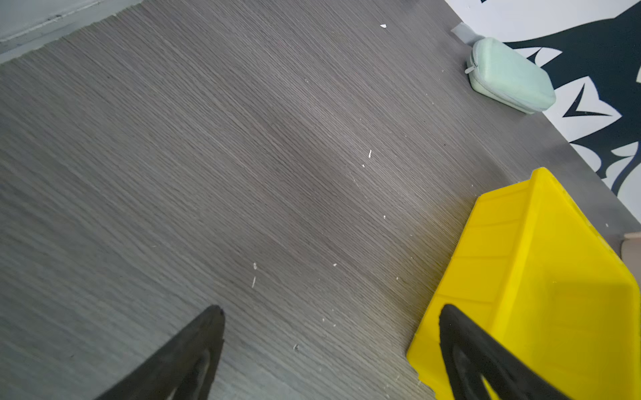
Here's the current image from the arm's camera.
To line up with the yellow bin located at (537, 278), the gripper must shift right.
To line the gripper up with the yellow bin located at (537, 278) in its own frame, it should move 11.3 in right and 5.5 in down.
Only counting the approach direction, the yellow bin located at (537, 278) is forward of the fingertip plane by 6.1 in.
